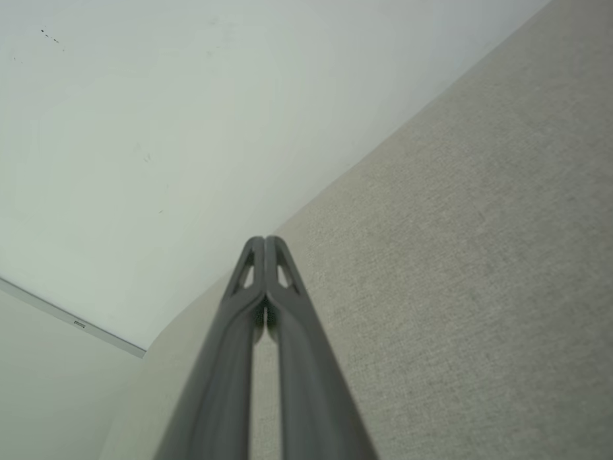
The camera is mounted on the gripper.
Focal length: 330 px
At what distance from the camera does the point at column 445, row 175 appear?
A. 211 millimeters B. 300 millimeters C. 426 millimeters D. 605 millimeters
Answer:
B. 300 millimeters
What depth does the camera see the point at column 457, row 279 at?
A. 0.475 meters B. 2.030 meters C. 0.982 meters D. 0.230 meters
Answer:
D. 0.230 meters
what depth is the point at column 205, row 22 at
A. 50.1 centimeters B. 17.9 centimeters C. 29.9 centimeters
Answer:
A. 50.1 centimeters
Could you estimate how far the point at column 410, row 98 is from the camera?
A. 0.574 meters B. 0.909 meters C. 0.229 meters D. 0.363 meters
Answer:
A. 0.574 meters
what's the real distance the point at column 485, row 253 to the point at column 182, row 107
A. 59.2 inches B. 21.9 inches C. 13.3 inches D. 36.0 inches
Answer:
B. 21.9 inches
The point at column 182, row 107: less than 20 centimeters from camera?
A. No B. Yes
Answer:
A. No
